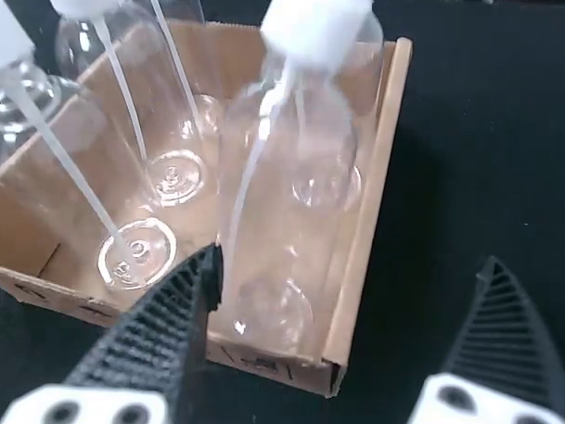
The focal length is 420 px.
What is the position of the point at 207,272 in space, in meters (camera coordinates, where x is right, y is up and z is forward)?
(-0.019, -0.015, 0.104)

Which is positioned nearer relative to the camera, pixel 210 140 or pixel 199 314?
pixel 199 314

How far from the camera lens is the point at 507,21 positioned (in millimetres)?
278

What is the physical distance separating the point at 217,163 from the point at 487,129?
0.147m

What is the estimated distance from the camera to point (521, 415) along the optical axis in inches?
2.84

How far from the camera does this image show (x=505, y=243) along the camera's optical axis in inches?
7.47

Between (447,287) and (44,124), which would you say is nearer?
(44,124)

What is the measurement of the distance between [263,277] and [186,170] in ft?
0.265

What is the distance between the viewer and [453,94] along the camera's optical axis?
24.6cm

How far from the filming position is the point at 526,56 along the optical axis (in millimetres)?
257

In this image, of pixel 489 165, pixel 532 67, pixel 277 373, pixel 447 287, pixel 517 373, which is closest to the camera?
pixel 517 373

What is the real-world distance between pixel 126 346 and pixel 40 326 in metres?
0.139

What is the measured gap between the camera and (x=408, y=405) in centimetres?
15.8

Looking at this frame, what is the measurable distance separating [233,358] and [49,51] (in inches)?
11.53

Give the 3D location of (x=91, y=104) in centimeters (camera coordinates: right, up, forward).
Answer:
(-6.2, 3.5, 13.6)

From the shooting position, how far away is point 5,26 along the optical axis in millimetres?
111

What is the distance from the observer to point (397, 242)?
0.196 metres

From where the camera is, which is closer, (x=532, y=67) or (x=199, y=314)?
(x=199, y=314)

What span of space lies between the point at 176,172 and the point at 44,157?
0.094 meters

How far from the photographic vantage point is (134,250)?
20.1 centimetres

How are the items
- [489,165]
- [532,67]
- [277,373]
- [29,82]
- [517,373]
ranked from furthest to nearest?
[532,67] → [489,165] → [277,373] → [29,82] → [517,373]

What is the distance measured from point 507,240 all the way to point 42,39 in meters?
0.358

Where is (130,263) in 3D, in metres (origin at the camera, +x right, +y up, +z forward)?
(-0.067, -0.023, 0.186)
